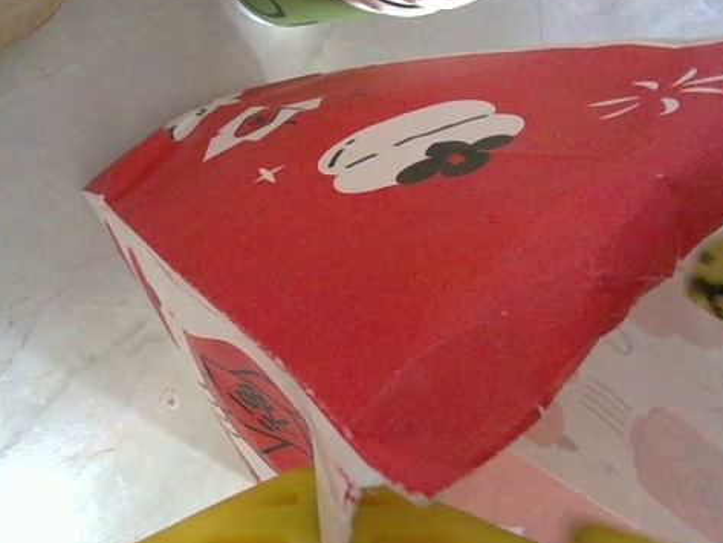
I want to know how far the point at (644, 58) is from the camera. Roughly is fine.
0.12 m
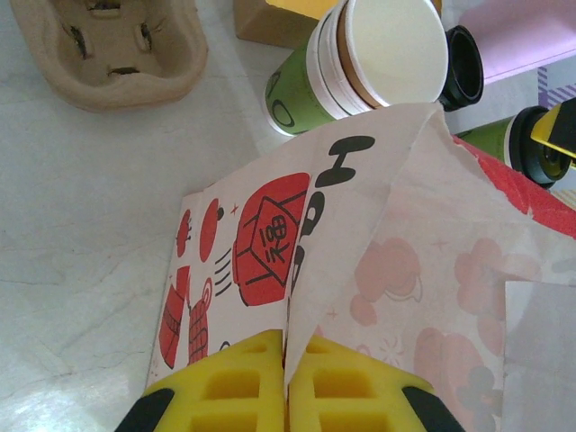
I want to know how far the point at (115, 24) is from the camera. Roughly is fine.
0.25 m
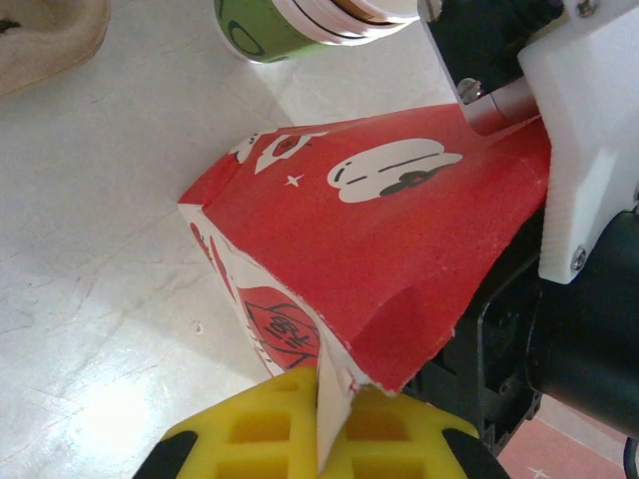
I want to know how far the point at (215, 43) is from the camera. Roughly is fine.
0.27 m
